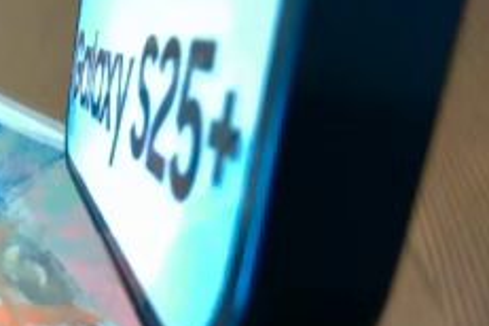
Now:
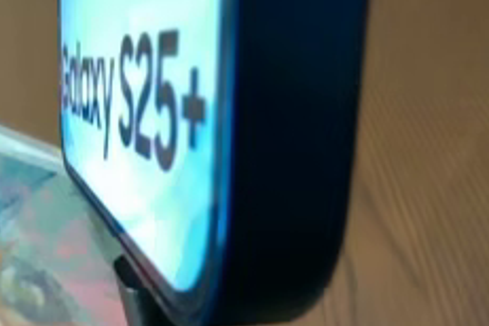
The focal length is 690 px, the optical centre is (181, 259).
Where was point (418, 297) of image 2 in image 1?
[431, 305]
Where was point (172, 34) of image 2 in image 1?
moved
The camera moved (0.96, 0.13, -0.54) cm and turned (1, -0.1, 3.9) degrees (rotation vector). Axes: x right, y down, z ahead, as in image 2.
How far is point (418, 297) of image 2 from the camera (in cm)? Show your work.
Same point in image 1: (431, 305)
Lens distortion: small
Without the rotation = (431, 305) rotated by (-1, 0.1, -3.9) degrees = (436, 300)
Shift in x = 436 - 418 = 18 px
Pixels from centre = 436 - 181 = 255 px
Depth = (focal length · move right - pixels from centre · move ahead) / shift = (690 · 0.96 - 255 · (-0.54)) / 18 = (662.4 - (-137.7)) / 18 = 800.1 / 18 = 44.5 cm
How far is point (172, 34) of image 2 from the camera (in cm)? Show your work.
Same point in image 1: it moved, so can't triangulate
Depth ≈ 4.9 cm
